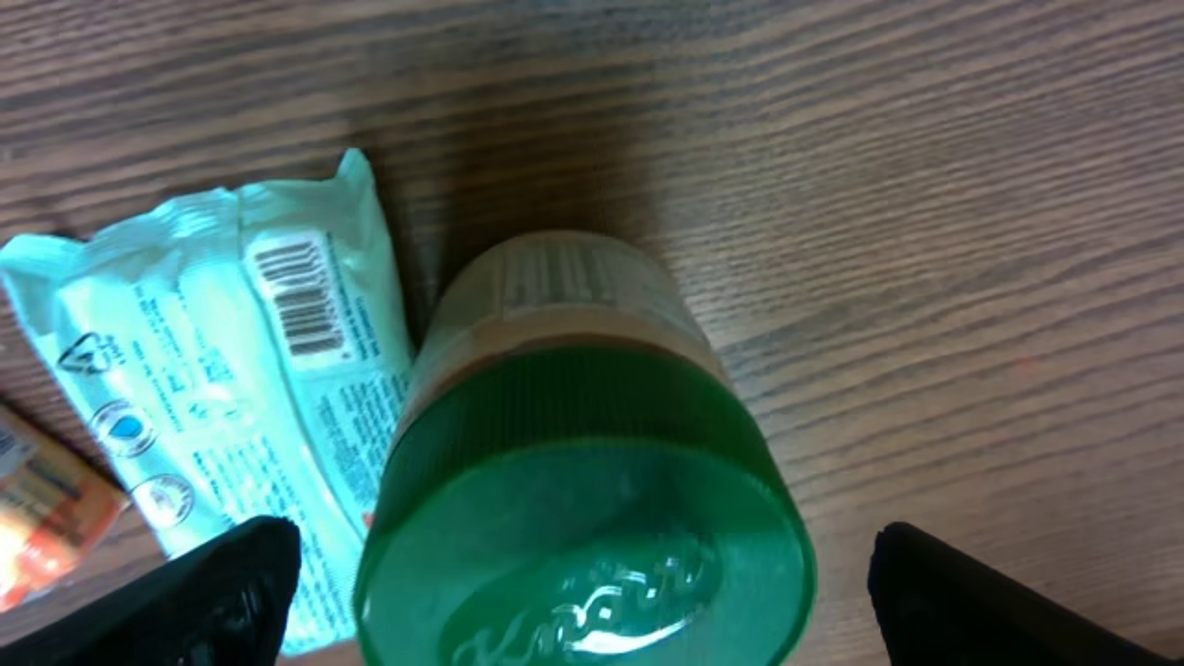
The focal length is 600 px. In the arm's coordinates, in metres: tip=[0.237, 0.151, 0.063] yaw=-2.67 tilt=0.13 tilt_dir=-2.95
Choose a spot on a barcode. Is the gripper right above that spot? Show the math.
Barcode: pixel (293, 271)
Going straight down, the gripper lands at: (585, 550)
Error right in the image ≈ -0.055 m
Error up in the image ≈ 0.028 m
Image right, in the arm's axes = (cos(yaw), sin(yaw)) = (cos(-2.67), sin(-2.67)) = (-0.891, -0.454)
Image up, in the arm's axes = (-sin(yaw), cos(yaw)) = (0.454, -0.891)
Move = error right * image right + error up * image up = -0.055 * (-0.891, -0.454) + 0.028 * (0.454, -0.891) = (0.062, 0.000) m
New position = tip + move = (0.237, 0.151) + (0.062, 0.000) = (0.299, 0.151) m
Distance to move = sqrt(0.062^2 + 0.000^2) = 0.062 m
Lined up (within 0.02 m)? 0.062 >= 0.02, so no
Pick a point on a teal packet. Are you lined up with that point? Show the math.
Teal packet: pixel (211, 320)
Going straight down, the gripper lands at: (585, 550)
Error right in the image ≈ -0.074 m
Error up in the image ≈ 0.018 m
Image right, in the arm's axes = (cos(yaw), sin(yaw)) = (cos(-2.67), sin(-2.67)) = (-0.891, -0.454)
Image up, in the arm's axes = (-sin(yaw), cos(yaw)) = (0.454, -0.891)
Move = error right * image right + error up * image up = -0.074 * (-0.891, -0.454) + 0.018 * (0.454, -0.891) = (0.074, 0.018) m
New position = tip + move = (0.237, 0.151) + (0.074, 0.018) = (0.311, 0.169) m
Distance to move = sqrt(0.074^2 + 0.018^2) = 0.076 m
Lined up (within 0.02 m)? 0.076 >= 0.02, so no
